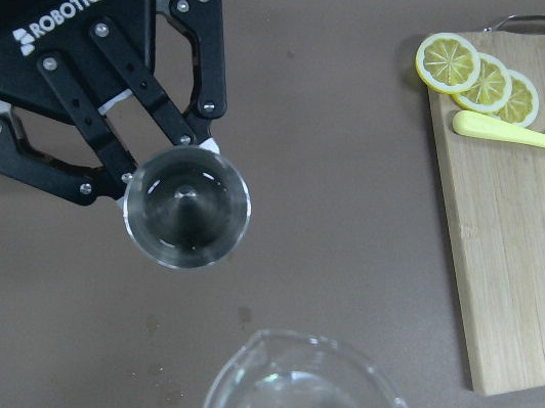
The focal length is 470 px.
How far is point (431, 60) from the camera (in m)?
0.425
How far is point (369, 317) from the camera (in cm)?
41.5
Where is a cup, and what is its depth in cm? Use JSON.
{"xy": [296, 398], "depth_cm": 38.1}
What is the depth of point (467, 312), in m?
0.418
